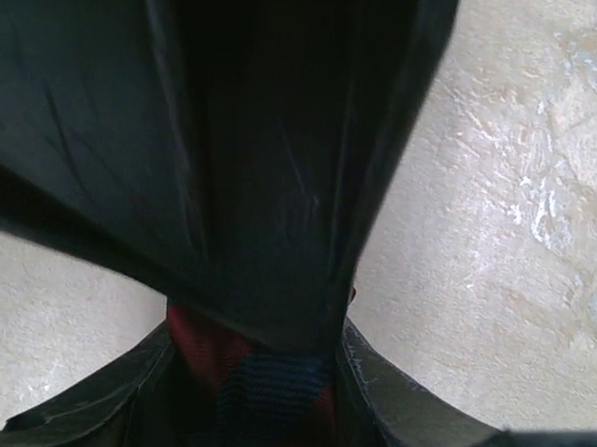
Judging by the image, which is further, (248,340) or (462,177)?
(462,177)

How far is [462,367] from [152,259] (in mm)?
112

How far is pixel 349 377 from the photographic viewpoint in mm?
93

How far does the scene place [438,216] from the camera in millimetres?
157

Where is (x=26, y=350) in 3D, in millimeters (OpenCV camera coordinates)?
(-80, 37, 152)

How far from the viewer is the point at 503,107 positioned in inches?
6.17

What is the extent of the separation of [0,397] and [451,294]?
13.7 cm

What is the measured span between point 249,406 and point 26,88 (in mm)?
75

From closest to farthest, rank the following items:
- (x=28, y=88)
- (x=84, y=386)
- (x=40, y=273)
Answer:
(x=28, y=88)
(x=84, y=386)
(x=40, y=273)

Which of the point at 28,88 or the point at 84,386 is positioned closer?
the point at 28,88

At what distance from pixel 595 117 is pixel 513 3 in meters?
0.042

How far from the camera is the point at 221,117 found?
0.065 metres

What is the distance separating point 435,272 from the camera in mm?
157

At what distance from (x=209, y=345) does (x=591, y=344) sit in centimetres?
12.0

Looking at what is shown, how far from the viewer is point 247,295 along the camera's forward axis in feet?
0.290

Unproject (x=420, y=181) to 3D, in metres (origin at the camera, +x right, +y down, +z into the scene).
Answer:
(0.036, -0.012, 0.156)

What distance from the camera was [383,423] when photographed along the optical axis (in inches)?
2.75

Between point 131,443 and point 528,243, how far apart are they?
12.8 centimetres

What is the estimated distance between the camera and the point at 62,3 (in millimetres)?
56

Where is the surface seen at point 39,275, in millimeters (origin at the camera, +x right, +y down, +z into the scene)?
(-76, 15, 151)

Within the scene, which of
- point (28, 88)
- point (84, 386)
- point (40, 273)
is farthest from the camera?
point (40, 273)

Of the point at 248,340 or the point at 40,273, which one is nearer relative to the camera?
the point at 248,340

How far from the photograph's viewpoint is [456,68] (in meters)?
0.156
